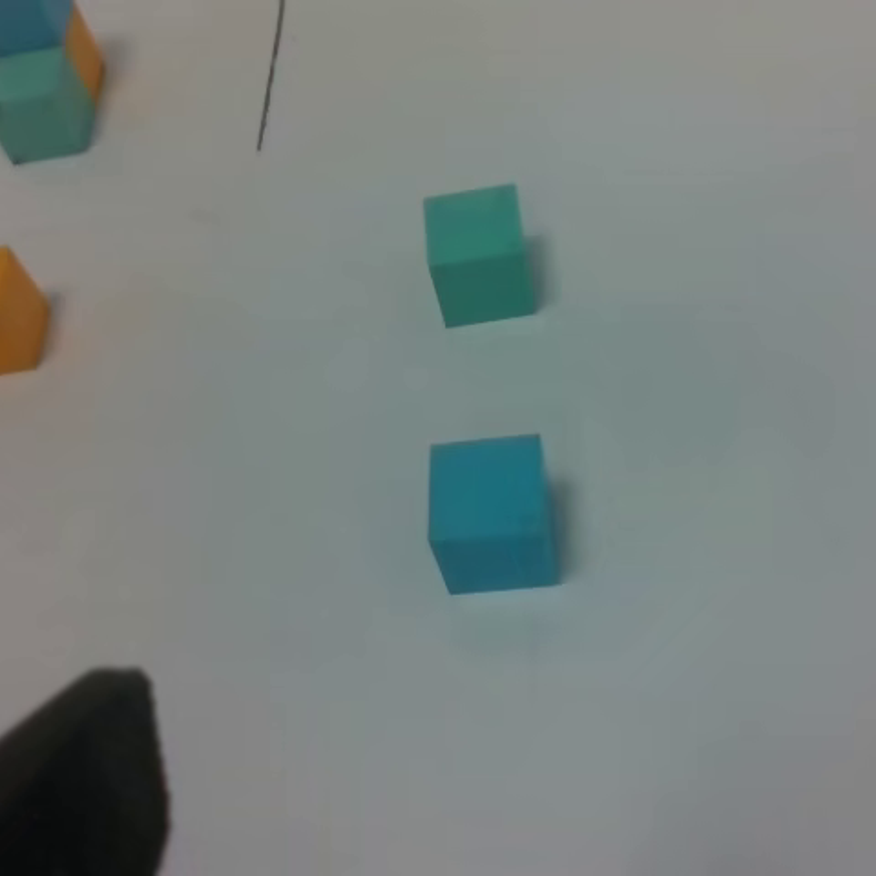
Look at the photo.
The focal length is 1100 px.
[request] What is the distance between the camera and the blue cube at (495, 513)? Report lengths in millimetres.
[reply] 370 millimetres
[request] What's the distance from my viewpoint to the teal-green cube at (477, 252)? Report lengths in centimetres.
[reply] 45.5 centimetres
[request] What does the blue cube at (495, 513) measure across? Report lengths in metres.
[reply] 0.042 metres
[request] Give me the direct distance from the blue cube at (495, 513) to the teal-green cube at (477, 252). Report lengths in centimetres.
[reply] 13.3 centimetres
